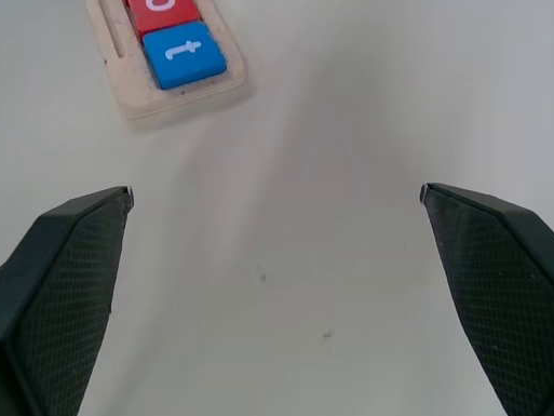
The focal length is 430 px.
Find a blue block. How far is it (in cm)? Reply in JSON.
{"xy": [185, 55], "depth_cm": 18.8}
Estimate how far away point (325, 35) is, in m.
0.213
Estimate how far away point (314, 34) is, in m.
0.213
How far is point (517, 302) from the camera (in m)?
0.068
